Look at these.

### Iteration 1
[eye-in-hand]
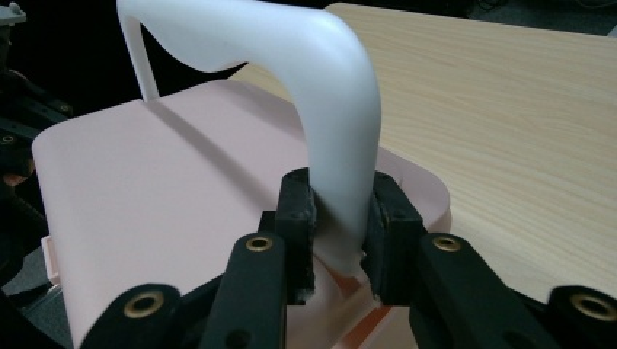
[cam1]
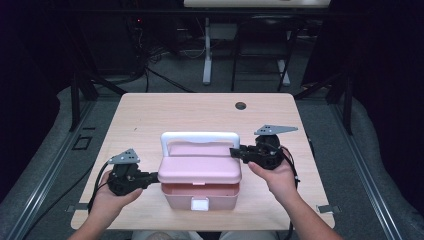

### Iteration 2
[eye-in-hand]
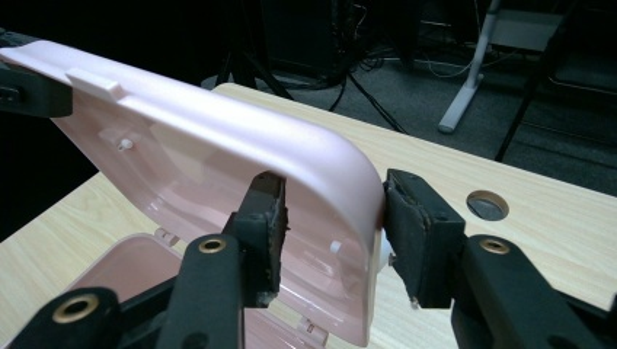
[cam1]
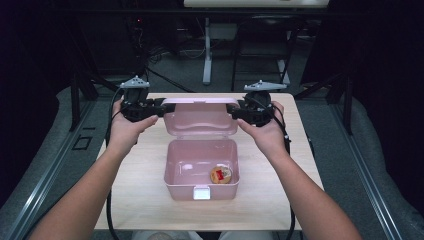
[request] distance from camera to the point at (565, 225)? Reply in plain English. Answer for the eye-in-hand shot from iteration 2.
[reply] Relative to the camera, the point at (565, 225) sits at a depth of 373 mm.
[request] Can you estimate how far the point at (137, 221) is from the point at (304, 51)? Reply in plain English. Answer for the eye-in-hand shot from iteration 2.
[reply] The estimated distance from the point at (137, 221) to the point at (304, 51) is 1400 mm.
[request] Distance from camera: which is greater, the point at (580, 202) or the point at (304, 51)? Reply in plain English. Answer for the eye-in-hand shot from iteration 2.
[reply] Of the pair the point at (580, 202) and the point at (304, 51), the one farther out is the point at (304, 51).
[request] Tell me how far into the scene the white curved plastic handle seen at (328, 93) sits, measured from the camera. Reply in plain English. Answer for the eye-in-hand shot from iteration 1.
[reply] The range from the camera to the white curved plastic handle seen at (328, 93) is 74 mm.
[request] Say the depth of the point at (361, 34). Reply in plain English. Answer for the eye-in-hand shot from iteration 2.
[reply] Judging by eye, the point at (361, 34) is 1854 mm from the camera.
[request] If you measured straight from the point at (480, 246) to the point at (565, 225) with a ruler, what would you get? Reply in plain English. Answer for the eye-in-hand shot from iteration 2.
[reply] The distance from the point at (480, 246) to the point at (565, 225) is 406 mm.
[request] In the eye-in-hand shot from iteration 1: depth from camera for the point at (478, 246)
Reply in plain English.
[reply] The distance between the lens and the point at (478, 246) is 272 mm.
